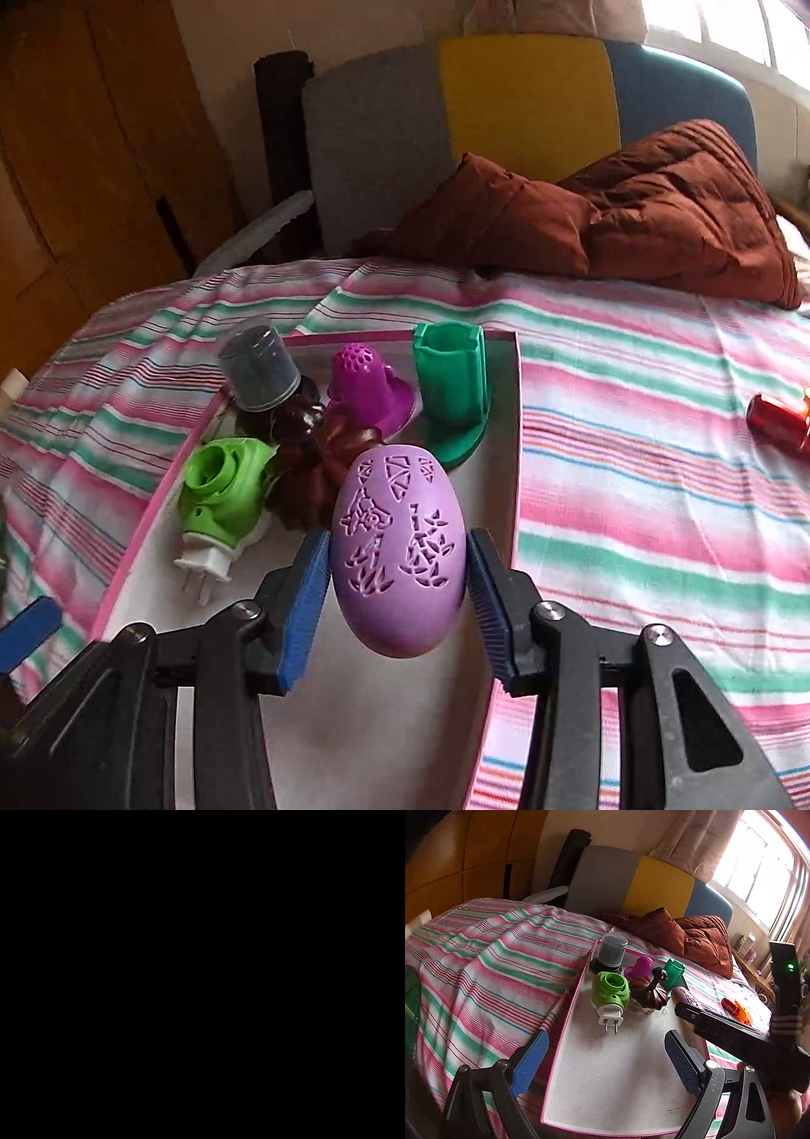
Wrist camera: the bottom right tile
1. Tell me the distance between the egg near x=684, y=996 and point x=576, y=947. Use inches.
~9.2 in
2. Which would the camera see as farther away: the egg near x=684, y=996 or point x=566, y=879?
That's point x=566, y=879.
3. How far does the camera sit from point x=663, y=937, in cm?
About 41.1 cm.
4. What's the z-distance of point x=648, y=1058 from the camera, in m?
It's about 0.178 m away.
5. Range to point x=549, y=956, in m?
0.278 m or so.
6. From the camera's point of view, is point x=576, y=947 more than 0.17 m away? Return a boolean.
True
